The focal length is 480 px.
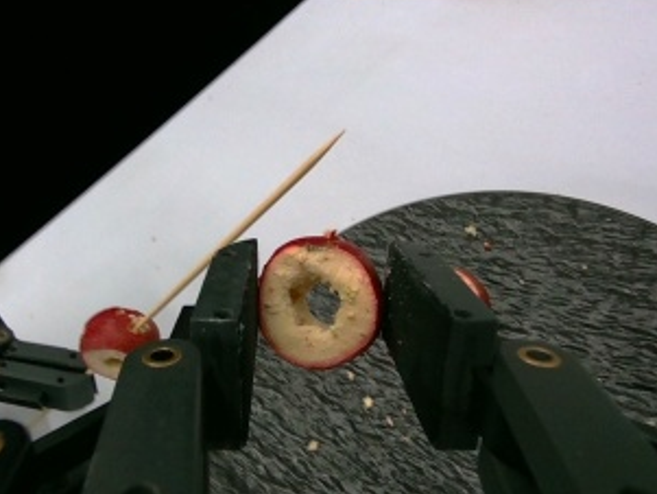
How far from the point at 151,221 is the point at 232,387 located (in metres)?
0.333

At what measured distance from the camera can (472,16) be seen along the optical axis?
38.1 cm

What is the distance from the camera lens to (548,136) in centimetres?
26.9

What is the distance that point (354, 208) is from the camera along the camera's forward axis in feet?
0.956

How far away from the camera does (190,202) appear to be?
370 millimetres

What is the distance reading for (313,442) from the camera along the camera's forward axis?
19.5 cm

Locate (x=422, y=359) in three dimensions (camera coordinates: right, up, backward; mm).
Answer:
(16, -19, -82)

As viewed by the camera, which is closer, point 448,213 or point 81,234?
point 448,213

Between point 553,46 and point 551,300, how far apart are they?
200mm

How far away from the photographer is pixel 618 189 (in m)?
0.232

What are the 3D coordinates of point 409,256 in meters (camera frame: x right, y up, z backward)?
(0.015, -0.002, -0.094)

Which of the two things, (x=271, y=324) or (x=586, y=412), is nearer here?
(x=586, y=412)

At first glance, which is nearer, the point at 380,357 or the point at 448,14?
the point at 380,357

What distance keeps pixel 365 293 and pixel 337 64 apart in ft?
1.234

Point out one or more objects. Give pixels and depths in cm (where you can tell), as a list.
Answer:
- skewer (258, 210): 32.8 cm
- red cored fruit slice (321, 304)

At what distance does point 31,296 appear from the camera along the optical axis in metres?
0.376

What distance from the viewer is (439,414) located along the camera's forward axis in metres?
0.076

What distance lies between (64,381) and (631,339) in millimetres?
230
